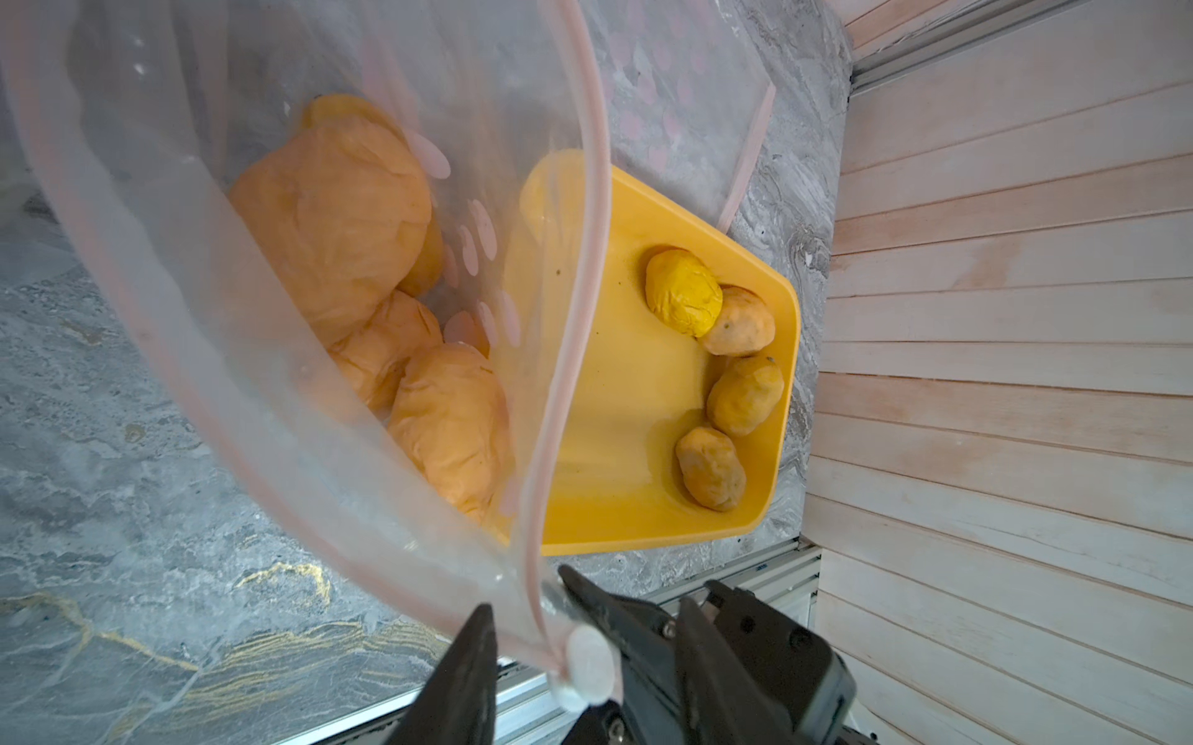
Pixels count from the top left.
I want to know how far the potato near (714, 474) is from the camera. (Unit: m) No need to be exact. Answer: Approximately 0.41 m
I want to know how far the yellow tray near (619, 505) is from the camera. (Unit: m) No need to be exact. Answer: Approximately 0.38 m
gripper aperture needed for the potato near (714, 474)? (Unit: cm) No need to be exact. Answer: Approximately 6 cm
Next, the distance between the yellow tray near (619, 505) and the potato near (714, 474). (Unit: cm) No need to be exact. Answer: Approximately 10 cm
